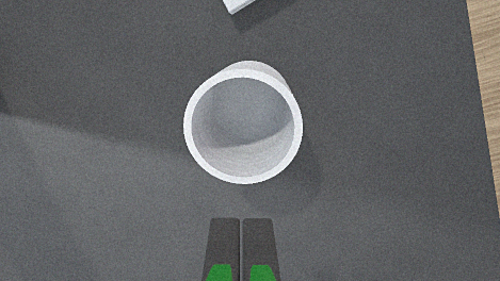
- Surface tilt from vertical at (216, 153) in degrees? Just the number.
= 0
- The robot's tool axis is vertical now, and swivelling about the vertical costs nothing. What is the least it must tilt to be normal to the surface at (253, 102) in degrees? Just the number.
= 0
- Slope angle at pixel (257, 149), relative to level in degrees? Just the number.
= 90
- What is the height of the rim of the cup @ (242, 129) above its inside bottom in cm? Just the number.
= 8
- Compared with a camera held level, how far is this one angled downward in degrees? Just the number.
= 72
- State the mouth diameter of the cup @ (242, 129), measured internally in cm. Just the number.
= 6
